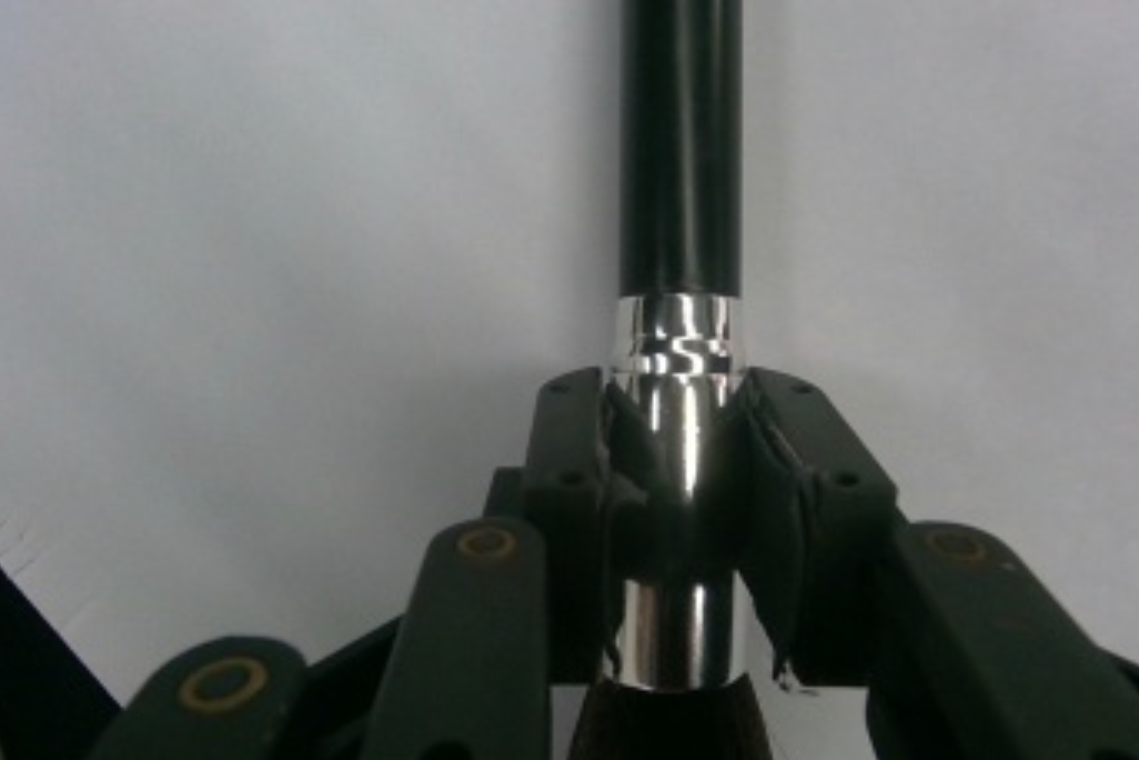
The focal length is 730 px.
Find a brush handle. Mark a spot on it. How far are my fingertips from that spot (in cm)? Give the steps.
Where the fingertips would meet: at (665, 441), depth ≈ 11.2 cm
Brush handle: at (681, 191), depth ≈ 8.1 cm
Forward = object depth - fingertip depth = 8.1 - 11.2 = -3.1 cm
Right of the fingertips ≈ -0.1 cm
Down from the fingertips ≈ -3.0 cm
Total distance = √(forward² + right² + down²) = √((-3.1)² + (-0.1)² + (-3.0)²) = 4.3 cm
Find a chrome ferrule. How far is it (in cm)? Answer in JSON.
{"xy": [681, 365], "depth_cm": 8.2}
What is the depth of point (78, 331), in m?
0.111
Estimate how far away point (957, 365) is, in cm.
11.6
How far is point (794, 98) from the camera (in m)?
0.111
